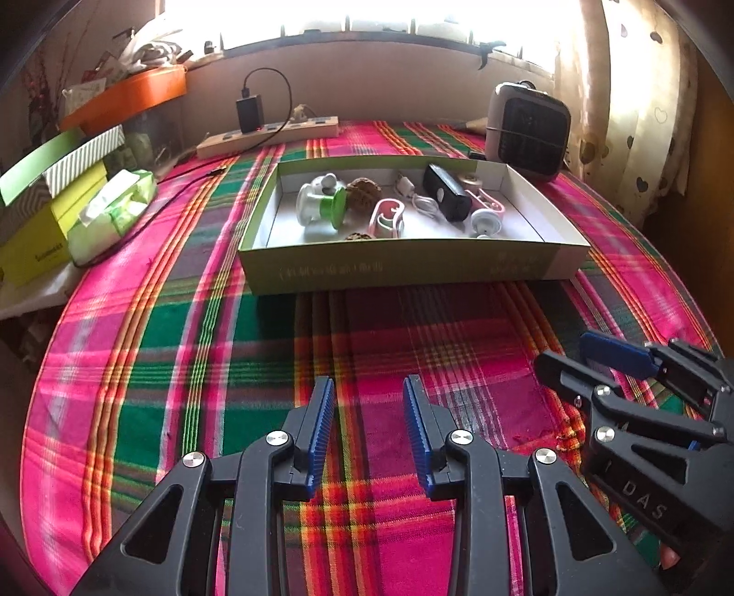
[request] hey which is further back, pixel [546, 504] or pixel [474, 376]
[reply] That would be pixel [474, 376].
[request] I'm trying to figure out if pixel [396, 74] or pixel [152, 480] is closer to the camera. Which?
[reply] Pixel [152, 480].
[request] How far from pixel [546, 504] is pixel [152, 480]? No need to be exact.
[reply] They're about 0.16 m apart.
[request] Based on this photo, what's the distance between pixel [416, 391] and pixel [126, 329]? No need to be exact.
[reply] I get 0.20 m.
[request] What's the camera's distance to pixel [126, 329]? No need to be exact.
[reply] The camera is 0.15 m from pixel [126, 329].
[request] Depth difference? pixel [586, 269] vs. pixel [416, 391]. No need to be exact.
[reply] Roughly 0.09 m farther from the camera.
